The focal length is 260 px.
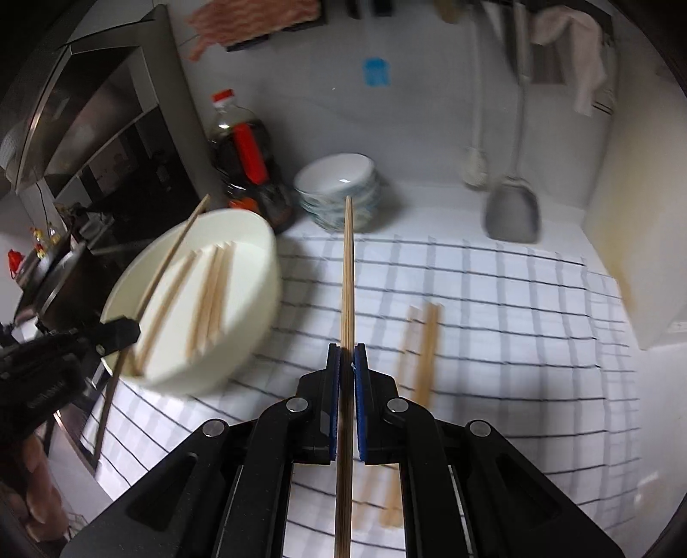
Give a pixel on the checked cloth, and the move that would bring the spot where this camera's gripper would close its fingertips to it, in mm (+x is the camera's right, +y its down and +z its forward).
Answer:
(515, 343), offset (185, 19, 114)

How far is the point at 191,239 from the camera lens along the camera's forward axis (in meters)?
0.390

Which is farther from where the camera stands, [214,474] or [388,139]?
[388,139]

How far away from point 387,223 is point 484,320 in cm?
22.1

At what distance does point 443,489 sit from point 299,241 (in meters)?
0.382

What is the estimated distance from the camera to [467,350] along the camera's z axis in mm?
251

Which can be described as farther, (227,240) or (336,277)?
(227,240)

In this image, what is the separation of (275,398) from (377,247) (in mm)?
229

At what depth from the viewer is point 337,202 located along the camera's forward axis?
0.334m

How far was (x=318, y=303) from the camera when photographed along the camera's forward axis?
1.059ft

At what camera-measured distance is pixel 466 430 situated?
6.2 centimetres

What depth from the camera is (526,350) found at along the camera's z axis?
0.235 m

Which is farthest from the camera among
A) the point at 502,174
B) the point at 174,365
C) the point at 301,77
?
the point at 502,174

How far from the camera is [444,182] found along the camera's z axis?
39.3 cm

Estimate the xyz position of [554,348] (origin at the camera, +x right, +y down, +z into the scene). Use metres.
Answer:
(0.236, 0.063, 0.225)

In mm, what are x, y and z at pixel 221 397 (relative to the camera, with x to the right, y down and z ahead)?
(-138, 116, 256)

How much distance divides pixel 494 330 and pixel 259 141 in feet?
1.311

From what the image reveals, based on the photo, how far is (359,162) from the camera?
35.8 centimetres
